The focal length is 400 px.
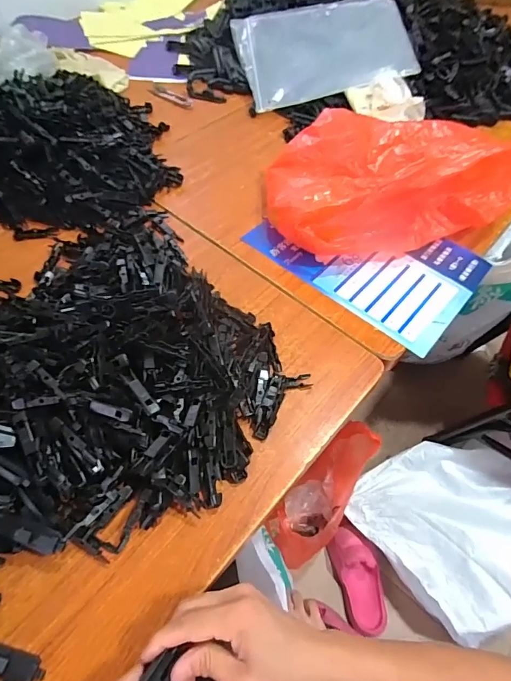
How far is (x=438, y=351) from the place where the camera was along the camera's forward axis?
39.81 inches

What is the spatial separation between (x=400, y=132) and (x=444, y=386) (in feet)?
2.924

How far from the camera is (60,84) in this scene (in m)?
0.676

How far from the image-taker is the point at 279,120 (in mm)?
740

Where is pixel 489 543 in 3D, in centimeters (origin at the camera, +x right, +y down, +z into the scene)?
(45.4, 39.4, 76.9)

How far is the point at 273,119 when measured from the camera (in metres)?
0.743

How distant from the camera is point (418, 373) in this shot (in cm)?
126.8

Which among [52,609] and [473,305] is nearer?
[52,609]

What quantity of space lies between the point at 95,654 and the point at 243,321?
1.094 ft

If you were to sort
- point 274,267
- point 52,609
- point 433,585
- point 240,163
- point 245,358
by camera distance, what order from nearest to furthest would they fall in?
1. point 52,609
2. point 245,358
3. point 274,267
4. point 240,163
5. point 433,585

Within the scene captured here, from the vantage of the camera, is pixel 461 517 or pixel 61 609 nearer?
pixel 61 609

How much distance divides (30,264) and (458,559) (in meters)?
0.890

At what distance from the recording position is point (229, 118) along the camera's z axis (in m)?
0.748

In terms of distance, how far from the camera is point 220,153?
68.8 cm

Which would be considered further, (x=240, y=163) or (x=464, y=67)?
(x=464, y=67)

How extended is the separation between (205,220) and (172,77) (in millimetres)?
420

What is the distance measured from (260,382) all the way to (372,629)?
0.692 m

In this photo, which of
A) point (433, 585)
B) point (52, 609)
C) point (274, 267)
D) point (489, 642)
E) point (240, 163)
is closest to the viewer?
point (52, 609)

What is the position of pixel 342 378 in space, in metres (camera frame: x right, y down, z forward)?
(0.096, 0.043, 0.447)

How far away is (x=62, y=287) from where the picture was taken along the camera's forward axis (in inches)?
17.89

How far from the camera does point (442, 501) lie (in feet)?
2.678

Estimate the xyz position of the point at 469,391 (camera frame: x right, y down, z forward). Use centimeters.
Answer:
(64.2, 15.4, 120.3)

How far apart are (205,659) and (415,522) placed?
654mm
